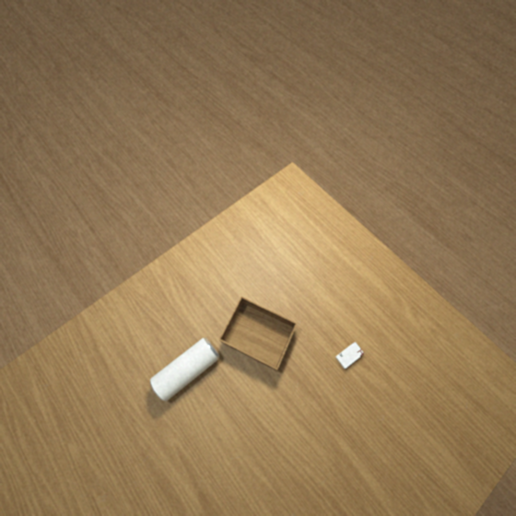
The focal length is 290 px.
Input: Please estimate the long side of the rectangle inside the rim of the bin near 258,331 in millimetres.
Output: 124
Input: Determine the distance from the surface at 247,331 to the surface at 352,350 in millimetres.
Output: 226
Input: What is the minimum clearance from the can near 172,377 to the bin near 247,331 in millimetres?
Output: 18
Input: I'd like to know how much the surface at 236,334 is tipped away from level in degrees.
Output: 0
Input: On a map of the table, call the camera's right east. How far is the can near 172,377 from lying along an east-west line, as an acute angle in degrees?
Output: 39
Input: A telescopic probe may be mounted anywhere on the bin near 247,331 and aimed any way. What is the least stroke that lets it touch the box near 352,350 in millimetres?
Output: 102
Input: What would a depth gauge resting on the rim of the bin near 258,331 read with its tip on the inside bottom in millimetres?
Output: 47
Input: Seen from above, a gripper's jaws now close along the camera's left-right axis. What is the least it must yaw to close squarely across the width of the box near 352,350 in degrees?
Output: 55
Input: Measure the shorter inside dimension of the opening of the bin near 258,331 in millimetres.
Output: 95
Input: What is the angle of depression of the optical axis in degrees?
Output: 68
